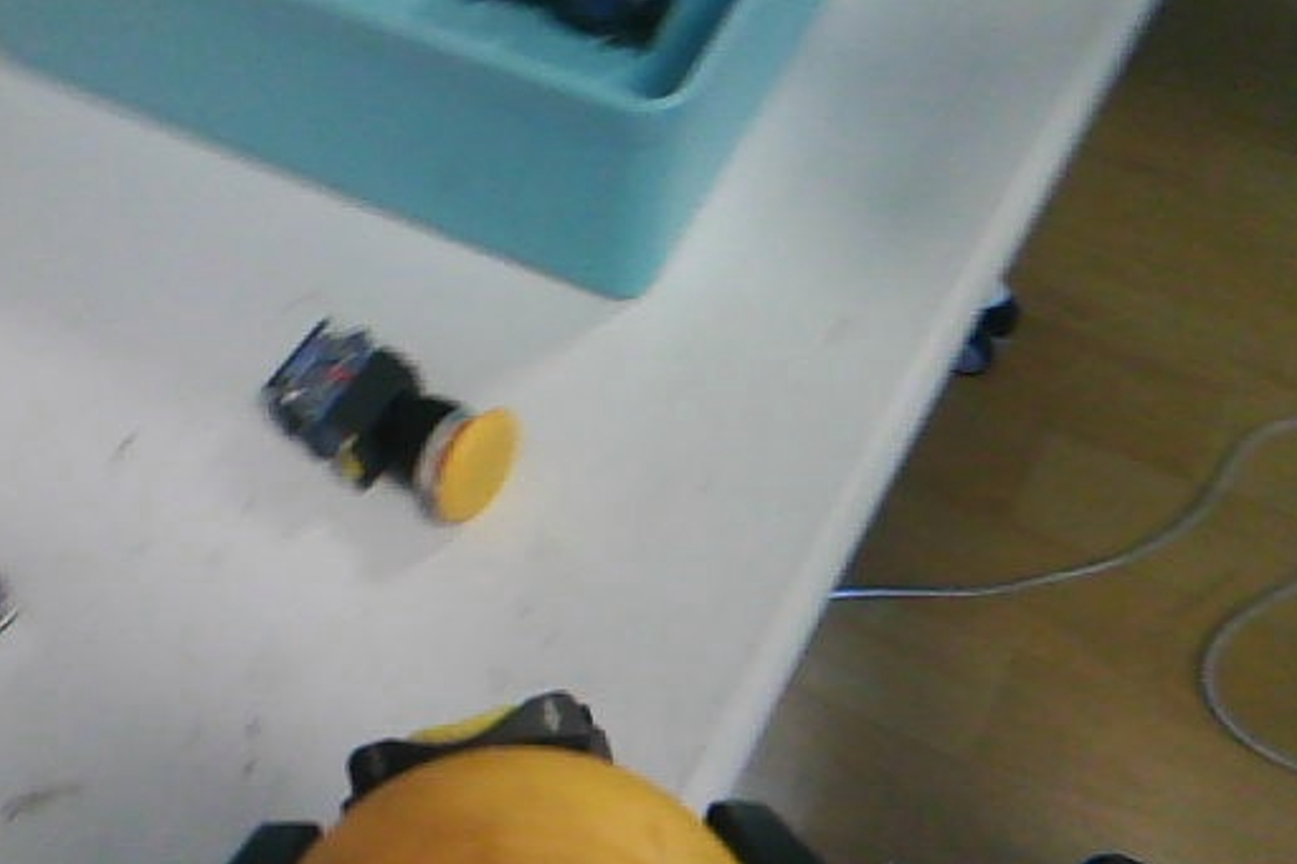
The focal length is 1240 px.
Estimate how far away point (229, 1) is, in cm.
41.0
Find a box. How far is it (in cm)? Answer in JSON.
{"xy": [345, 59], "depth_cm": 40.5}
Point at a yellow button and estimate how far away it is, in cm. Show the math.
Location: (480, 452)
Edges: (446, 518), (501, 410)
Span in pixels = sqrt((501 - 446)^2 + (518 - 410)^2) = 121 px
Actual span ≈ 3.8 cm
Distance = focal length * actual span / span in pixels = 1240 * 3.8 / 121 = 38.9 cm
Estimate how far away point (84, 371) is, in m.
0.432
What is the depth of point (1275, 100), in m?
1.536
